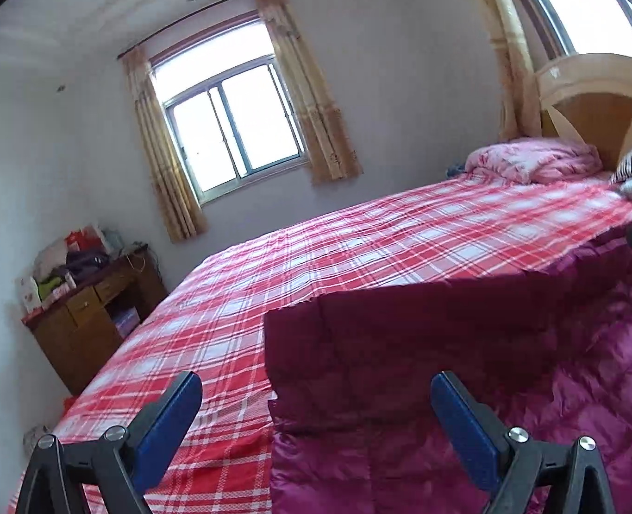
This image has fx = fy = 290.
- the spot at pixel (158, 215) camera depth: 2.20 metres
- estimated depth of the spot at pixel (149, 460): 0.06 metres
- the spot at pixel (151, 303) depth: 2.05 metres
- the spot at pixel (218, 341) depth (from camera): 0.49 metres
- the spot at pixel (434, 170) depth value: 2.14 metres
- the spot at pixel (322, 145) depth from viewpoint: 1.99 metres
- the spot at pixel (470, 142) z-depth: 2.06 metres
